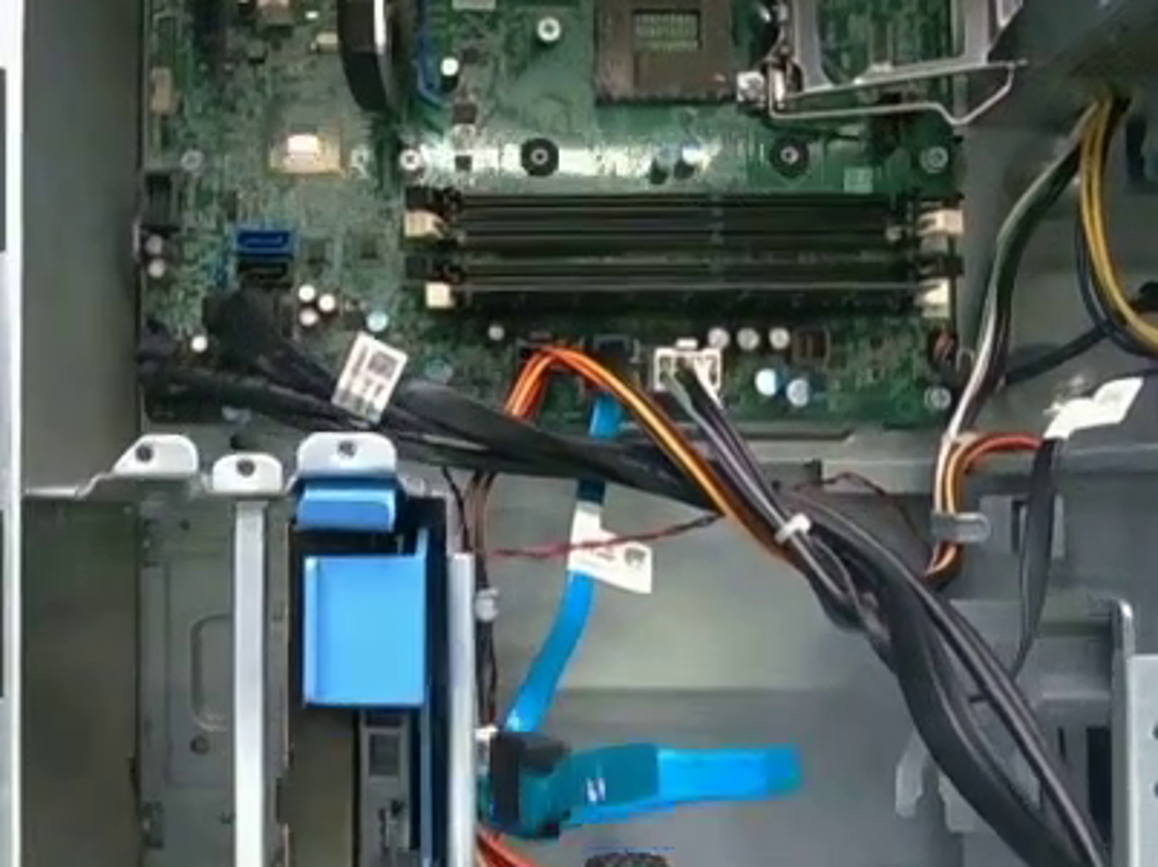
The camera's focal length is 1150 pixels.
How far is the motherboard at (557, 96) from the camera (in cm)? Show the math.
True span ≈ 23.9 cm
Edge pixels: (145, 96), (957, 96)
Span in the image = 957 - 145 = 812 px
Depth = focal length × true span / span in the image = 1150 × 23.9 / 812 = 33.8 cm
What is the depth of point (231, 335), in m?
0.303
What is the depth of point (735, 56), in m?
0.345
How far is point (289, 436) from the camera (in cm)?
35.3
